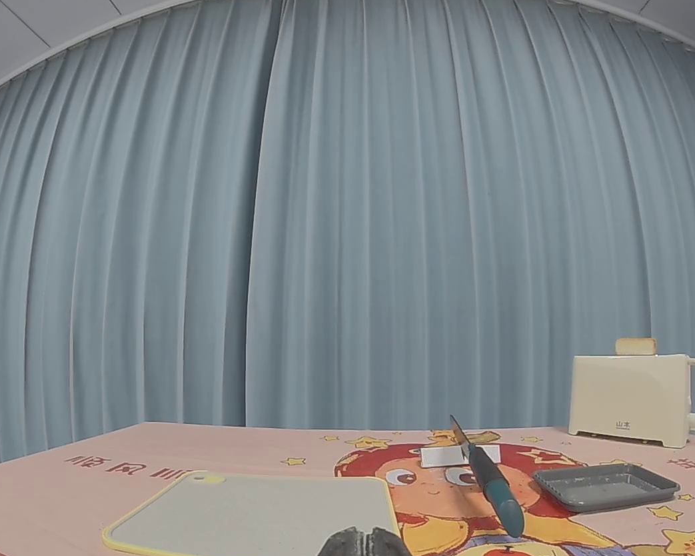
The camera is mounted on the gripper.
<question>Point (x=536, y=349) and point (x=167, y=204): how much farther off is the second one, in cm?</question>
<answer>25 centimeters.</answer>
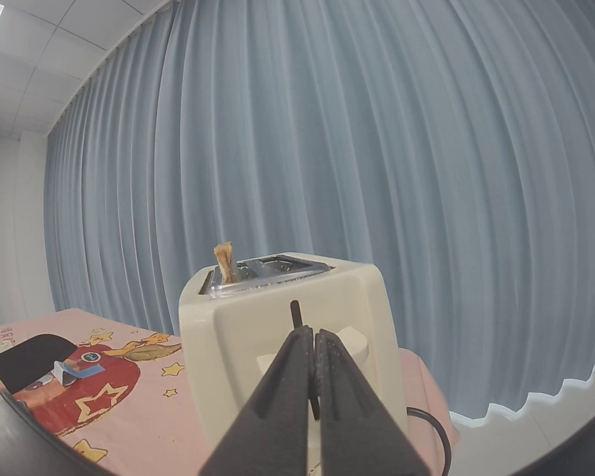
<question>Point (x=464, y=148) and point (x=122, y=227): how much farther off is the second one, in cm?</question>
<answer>68 centimeters.</answer>
